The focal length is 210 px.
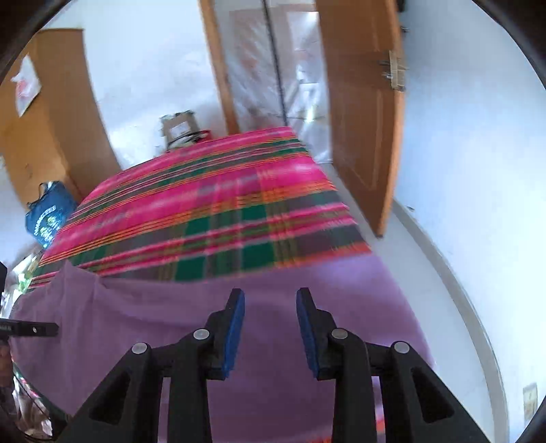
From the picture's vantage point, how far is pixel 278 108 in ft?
4.823

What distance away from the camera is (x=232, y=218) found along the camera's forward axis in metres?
0.271

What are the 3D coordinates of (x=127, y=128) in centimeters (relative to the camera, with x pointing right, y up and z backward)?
(-106.1, 81.7, -111.4)

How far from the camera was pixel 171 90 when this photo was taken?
3.343 ft

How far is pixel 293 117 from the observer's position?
1.540 m

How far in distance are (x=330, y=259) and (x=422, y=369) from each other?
0.153 m

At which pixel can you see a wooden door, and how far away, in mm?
(361, 113), 931 mm

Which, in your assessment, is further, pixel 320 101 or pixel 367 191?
pixel 320 101

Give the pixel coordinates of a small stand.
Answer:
(181, 129)

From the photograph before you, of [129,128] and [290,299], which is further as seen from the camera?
[129,128]

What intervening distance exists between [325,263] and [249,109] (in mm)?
1649

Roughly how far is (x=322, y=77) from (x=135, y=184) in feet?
5.406

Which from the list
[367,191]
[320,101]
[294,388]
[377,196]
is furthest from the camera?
[320,101]

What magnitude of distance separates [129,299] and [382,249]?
3.698 feet

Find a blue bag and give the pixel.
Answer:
(47, 214)

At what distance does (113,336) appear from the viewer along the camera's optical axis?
15.4cm

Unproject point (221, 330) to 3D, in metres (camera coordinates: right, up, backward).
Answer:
(-0.020, -0.037, -0.078)

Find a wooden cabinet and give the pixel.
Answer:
(44,120)

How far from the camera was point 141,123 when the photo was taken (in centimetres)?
112.1

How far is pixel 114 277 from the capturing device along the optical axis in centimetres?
22.7

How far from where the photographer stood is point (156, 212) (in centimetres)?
32.2
